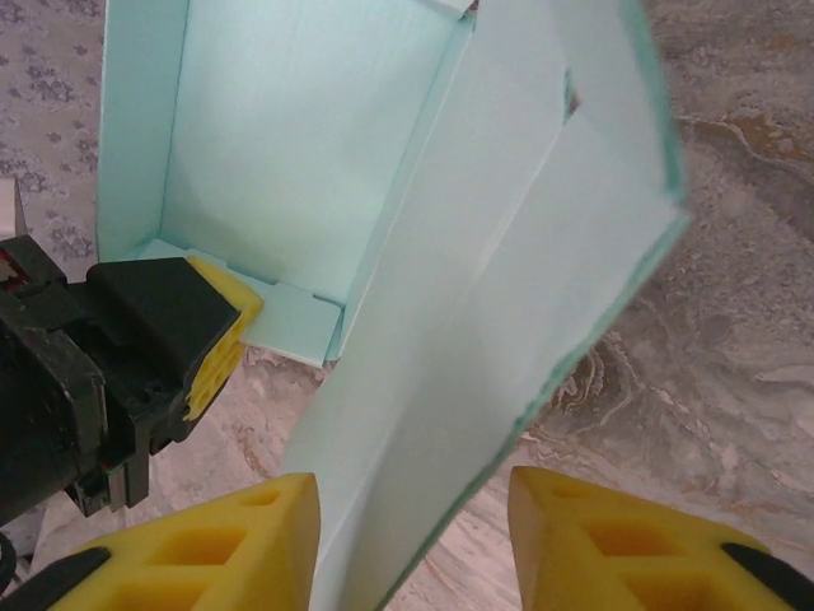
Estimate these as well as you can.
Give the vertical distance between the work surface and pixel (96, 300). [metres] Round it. 0.16
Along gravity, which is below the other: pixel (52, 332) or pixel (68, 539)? pixel (68, 539)
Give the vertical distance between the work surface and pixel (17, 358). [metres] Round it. 0.19
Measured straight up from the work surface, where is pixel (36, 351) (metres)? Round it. 0.19
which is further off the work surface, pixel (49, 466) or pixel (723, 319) pixel (49, 466)
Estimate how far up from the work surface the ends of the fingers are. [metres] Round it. 0.16
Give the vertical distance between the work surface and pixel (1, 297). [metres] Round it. 0.20
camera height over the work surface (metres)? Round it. 0.24
